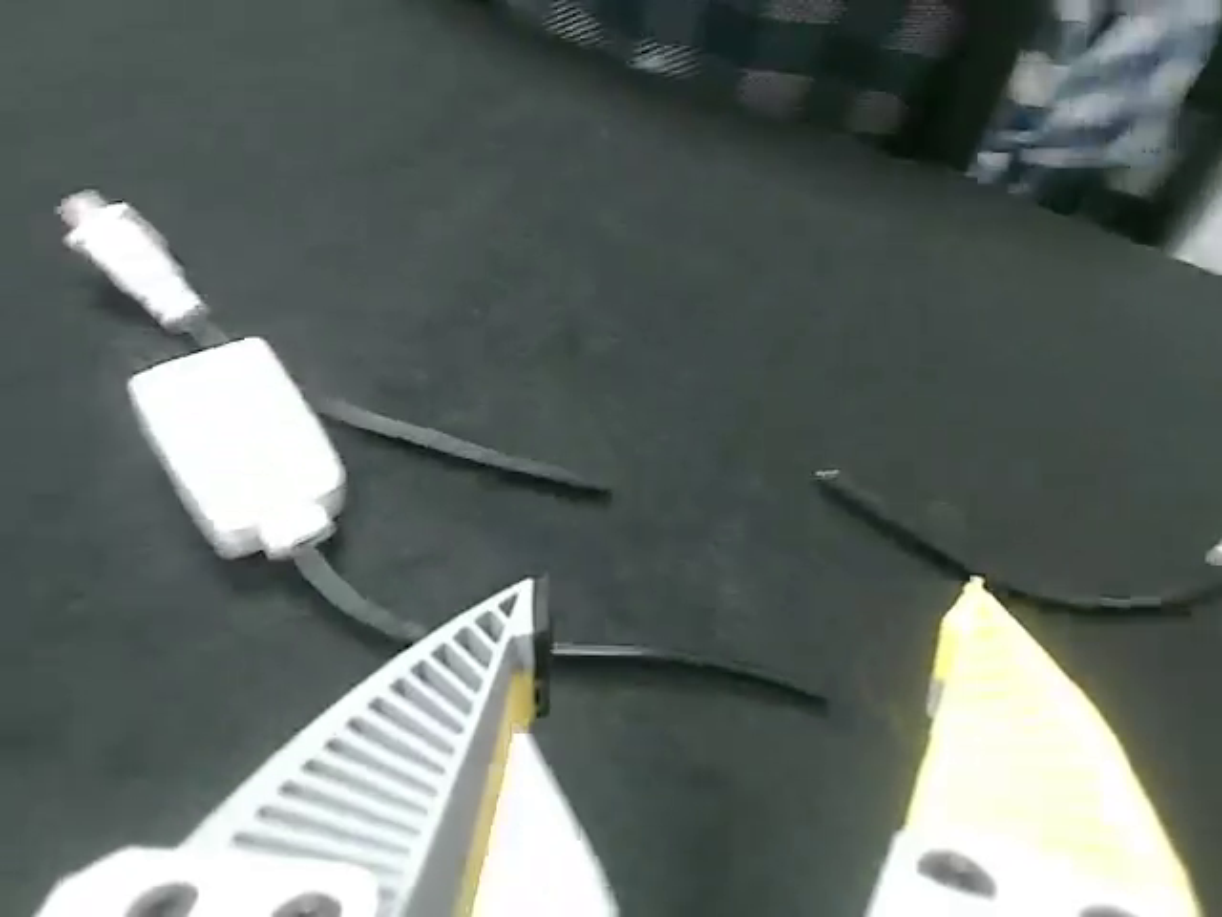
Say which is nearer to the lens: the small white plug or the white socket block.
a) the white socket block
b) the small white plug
a)

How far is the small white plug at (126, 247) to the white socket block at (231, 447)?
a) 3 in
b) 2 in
a)

